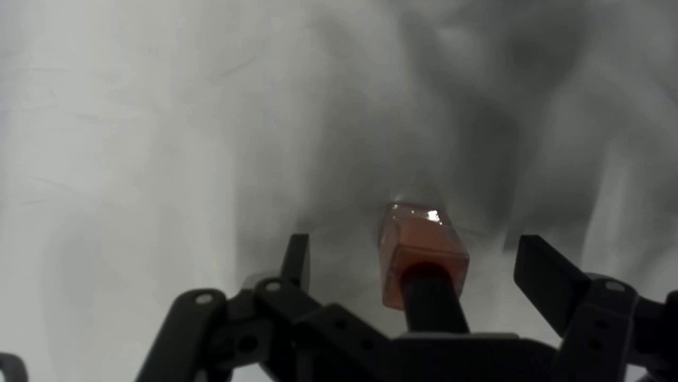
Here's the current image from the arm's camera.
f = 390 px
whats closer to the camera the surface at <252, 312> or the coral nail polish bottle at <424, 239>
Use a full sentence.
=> Comparing the surface at <252, 312> with the coral nail polish bottle at <424, 239>, the nearer to the camera is the surface at <252, 312>.
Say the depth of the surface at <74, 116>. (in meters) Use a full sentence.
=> The range from the camera to the surface at <74, 116> is 0.162m.
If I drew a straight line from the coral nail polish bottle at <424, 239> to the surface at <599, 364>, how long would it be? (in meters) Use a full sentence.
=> A string stretched from the coral nail polish bottle at <424, 239> to the surface at <599, 364> would measure 0.068m.
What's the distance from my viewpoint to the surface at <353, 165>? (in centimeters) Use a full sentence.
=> In this image, the depth of the surface at <353, 165> is roughly 16.2cm.
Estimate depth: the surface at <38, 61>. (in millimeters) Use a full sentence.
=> Relative to the camera, the surface at <38, 61> sits at a depth of 156mm.
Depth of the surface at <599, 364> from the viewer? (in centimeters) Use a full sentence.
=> From the viewpoint of this photo, the surface at <599, 364> is 7.8cm away.
